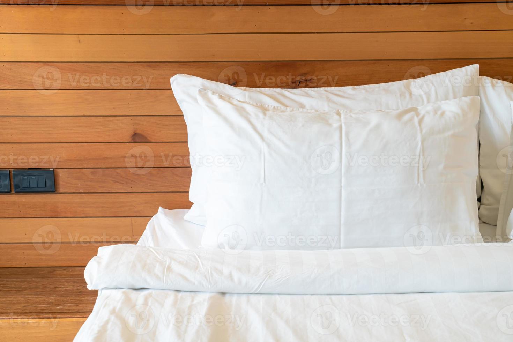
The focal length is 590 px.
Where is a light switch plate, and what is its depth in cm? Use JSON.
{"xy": [34, 180], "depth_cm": 158.2}
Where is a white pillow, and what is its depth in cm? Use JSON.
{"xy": [312, 100], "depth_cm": 140.9}
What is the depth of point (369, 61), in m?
1.550
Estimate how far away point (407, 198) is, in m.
1.219
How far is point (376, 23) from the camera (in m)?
1.534
